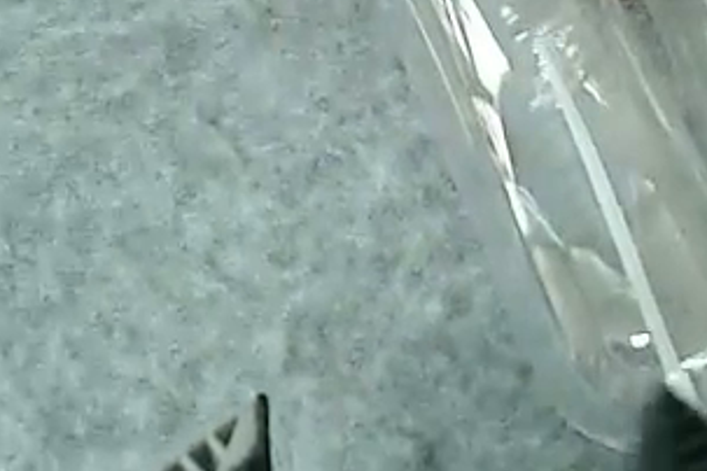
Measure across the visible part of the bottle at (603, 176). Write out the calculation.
True span ≈ 4.2 cm
Endpoints: (479, 239), (684, 137)
Apparent span = √((684 - 479)² + (239 - 137)²) = 229 px
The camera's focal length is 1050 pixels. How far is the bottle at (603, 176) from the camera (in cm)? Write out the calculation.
Distance from the camera = focal length × true span / apparent span = 1050 × 4.2 / 229 = 19.3 cm
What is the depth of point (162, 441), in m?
0.199
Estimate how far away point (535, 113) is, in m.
0.202
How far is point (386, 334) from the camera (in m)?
0.197
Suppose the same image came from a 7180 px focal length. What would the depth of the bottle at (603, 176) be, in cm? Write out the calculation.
Distance from the camera = focal length × true span / apparent span = 7180 × 4.2 / 229 = 131.7 cm
